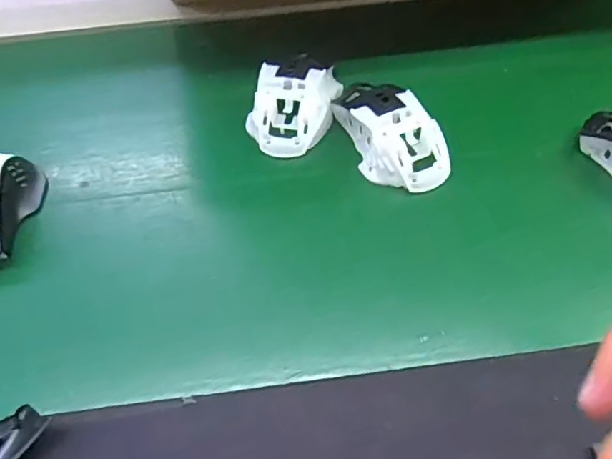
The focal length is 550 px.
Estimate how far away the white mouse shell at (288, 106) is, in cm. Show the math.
Edges: (306, 54), (271, 156)
True span ≈ 8.9 cm
Span in pixels = √((306 - 271)² + (156 - 54)²) = 108 px
Distance = focal length · true span / span in pixels = 550 · 8.9 / 108 = 45.3 cm
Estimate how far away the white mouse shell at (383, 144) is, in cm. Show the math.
Edges: (367, 83), (419, 193)
True span ≈ 9.4 cm
Span in pixels = √((419 - 367)² + (193 - 83)²) = 122 px
Distance = focal length · true span / span in pixels = 550 · 9.4 / 122 = 42.4 cm
